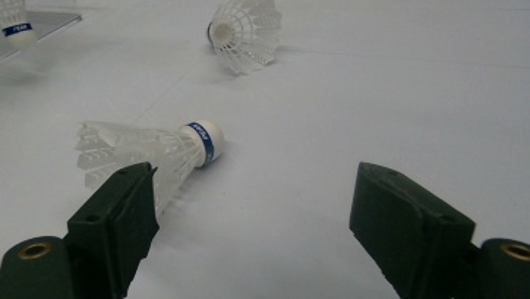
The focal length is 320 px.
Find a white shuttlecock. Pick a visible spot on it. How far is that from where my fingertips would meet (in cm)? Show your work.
Where the fingertips would meet: at (253, 194), depth: about 11.2 cm
White shuttlecock: at (245, 27), depth: about 28.1 cm
Forward = object depth - fingertip depth = 28.1 - 11.2 = 16.9 cm
Right of the fingertips: about 0.7 cm
Down from the fingertips: about -13.8 cm
Total distance = sqrt(forward^2 + right^2 + down^2) = sqrt(16.9^2 + 0.7^2 + (-13.8)^2) = 21.8 cm
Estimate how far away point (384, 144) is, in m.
0.188
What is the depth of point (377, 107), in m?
0.213
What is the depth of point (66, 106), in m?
0.273
